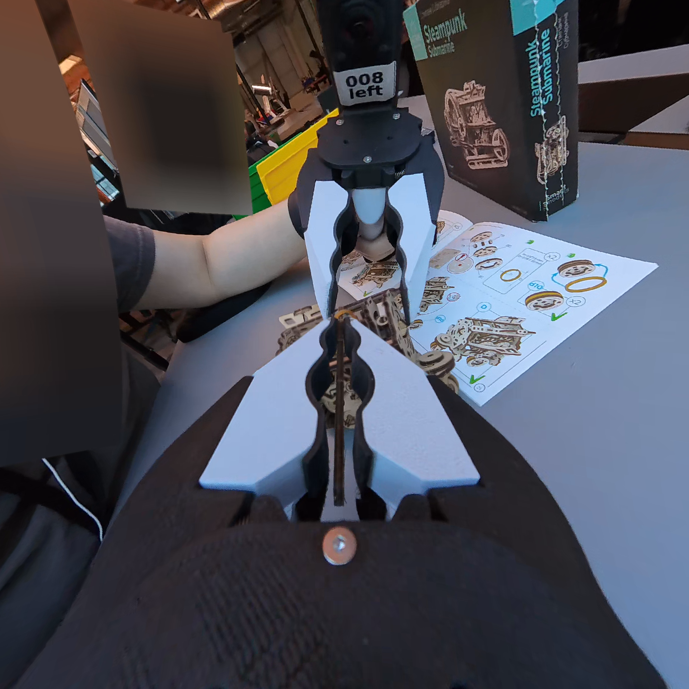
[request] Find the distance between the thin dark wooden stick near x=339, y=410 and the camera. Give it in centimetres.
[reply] The depth is 11.7 cm.
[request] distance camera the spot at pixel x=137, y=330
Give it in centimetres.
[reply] That's 294.1 cm.
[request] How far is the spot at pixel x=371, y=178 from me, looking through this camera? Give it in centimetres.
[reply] Maybe 20.6 cm.
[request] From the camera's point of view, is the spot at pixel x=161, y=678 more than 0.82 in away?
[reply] Yes
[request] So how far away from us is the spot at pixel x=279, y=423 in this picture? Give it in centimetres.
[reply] Depth: 7.8 cm.
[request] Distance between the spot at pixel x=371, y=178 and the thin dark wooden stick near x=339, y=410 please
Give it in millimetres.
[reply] The distance is about 172 mm.
